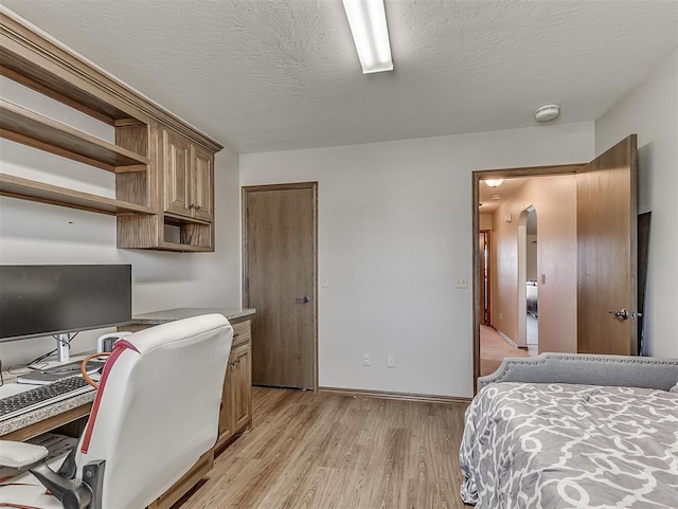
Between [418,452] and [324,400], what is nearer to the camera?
[418,452]

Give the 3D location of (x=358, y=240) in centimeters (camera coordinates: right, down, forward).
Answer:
(20, -14, 354)

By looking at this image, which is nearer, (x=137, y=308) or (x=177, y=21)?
(x=177, y=21)

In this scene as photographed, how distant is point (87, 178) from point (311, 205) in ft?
6.41

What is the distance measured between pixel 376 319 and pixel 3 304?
2.70 meters

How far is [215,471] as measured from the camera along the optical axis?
2205 mm

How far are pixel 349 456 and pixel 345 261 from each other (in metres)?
1.75

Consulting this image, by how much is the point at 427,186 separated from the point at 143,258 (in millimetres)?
2483

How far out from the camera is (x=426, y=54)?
1.98m

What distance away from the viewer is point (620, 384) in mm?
1886

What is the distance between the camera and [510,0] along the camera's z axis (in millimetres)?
1575

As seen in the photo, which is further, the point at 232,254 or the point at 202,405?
the point at 232,254

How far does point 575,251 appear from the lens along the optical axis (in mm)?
3486

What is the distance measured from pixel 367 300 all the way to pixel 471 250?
3.57ft

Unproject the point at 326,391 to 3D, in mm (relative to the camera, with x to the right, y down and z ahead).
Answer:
(-123, 1377, 3584)

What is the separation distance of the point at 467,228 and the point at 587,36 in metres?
1.70

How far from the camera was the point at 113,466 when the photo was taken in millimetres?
997

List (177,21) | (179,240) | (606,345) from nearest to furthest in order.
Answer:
(177,21) < (606,345) < (179,240)

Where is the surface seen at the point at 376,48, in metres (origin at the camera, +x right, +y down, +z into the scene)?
(0.20, -1.09, 1.88)

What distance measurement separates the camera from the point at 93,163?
218 cm

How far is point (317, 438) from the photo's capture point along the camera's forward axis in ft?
8.60

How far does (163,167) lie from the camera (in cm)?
238

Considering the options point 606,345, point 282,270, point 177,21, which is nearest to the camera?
point 177,21
